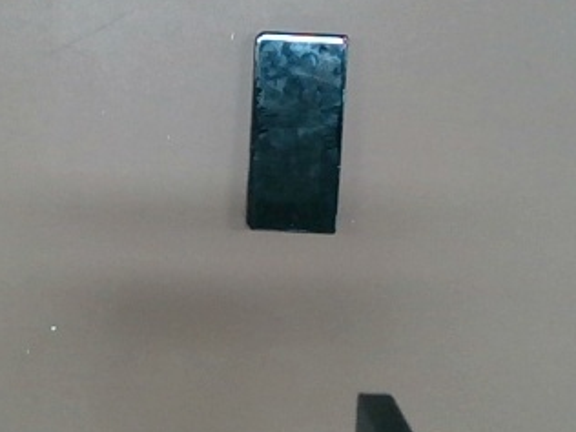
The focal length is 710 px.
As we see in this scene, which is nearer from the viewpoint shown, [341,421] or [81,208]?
[81,208]

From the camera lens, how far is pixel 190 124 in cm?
55.3

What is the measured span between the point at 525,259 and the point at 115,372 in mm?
349

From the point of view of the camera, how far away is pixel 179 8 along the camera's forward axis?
21.04 inches

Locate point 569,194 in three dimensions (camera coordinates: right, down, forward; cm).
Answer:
(22.6, -1.9, 60.2)

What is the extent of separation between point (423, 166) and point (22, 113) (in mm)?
323

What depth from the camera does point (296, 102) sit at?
55.6cm

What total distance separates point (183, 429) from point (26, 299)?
0.170m

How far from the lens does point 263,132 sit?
21.95 inches

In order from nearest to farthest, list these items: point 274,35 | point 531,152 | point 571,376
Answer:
point 274,35 → point 531,152 → point 571,376

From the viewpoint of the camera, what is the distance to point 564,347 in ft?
2.055

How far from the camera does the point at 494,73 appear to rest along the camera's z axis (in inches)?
22.65

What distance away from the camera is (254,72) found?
55.2 cm

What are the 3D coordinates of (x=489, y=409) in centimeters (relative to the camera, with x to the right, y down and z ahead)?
(16.6, 16.0, 62.9)

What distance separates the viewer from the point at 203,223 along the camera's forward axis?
570 mm

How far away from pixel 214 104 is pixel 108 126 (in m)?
0.086

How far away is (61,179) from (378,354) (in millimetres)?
297

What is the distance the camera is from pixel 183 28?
1.764 ft

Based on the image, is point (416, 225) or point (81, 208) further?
point (416, 225)

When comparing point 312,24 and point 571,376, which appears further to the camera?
point 571,376

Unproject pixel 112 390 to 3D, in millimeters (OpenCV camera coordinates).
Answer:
(-147, 145, 587)

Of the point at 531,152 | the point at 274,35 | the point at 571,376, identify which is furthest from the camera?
the point at 571,376

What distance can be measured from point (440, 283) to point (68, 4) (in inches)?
14.74
